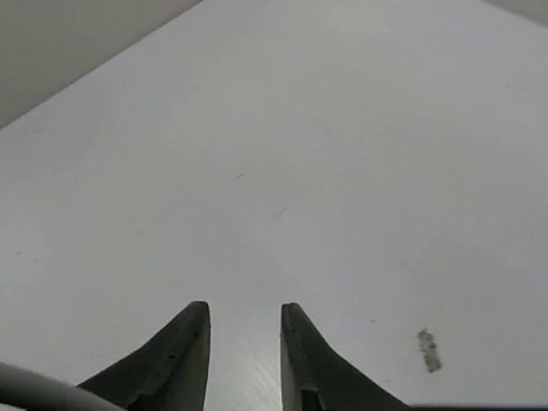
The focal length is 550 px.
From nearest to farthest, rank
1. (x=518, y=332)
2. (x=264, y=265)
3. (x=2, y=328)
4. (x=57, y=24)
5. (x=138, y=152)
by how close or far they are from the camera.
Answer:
(x=518, y=332) < (x=264, y=265) < (x=2, y=328) < (x=138, y=152) < (x=57, y=24)

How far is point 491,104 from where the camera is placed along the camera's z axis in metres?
0.488

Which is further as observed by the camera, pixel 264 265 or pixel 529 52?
pixel 529 52

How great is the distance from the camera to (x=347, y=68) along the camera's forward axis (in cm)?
56.9

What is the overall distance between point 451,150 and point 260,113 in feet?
0.640

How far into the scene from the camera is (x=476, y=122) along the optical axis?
480 millimetres

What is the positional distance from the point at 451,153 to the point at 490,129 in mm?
40

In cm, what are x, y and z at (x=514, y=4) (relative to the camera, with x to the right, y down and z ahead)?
(23.6, -19.7, 55.1)

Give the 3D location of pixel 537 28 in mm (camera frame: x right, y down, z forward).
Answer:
(252, -168, 533)

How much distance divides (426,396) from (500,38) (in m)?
0.364

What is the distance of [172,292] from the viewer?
45.1 cm

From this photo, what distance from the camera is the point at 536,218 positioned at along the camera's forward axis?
0.407 meters

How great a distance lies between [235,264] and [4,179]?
320 millimetres

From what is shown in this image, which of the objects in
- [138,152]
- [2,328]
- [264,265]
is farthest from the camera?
[138,152]

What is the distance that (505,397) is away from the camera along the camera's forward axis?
33.4 cm

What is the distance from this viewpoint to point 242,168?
518 millimetres

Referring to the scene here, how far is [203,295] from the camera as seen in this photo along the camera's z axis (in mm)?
441

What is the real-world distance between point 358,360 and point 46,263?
311 mm

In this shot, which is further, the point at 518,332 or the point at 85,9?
the point at 85,9

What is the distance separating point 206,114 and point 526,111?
1.010ft

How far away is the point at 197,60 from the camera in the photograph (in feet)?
2.125

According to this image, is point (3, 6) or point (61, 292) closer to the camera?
point (61, 292)

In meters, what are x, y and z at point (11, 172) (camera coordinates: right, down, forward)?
(-0.296, -0.036, 0.610)
